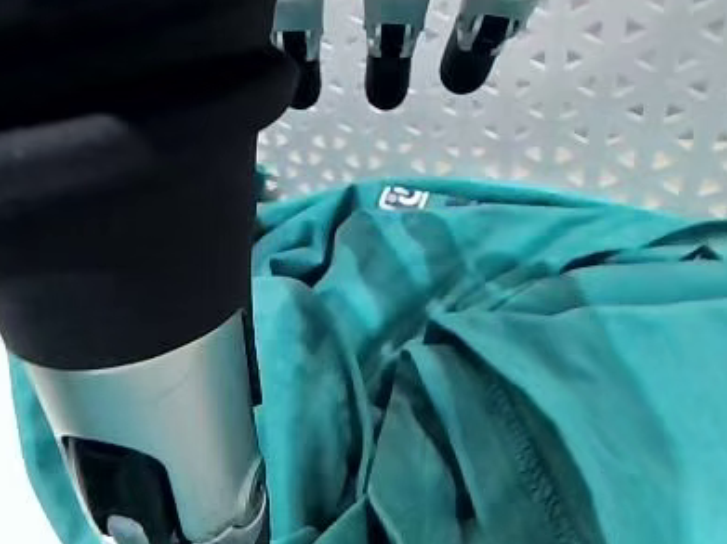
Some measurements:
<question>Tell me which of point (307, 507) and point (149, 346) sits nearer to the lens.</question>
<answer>point (149, 346)</answer>
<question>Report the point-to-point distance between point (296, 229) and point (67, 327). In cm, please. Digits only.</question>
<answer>19.3</answer>
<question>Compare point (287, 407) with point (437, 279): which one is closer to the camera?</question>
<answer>point (287, 407)</answer>
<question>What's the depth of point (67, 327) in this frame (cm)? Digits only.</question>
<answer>5.7</answer>
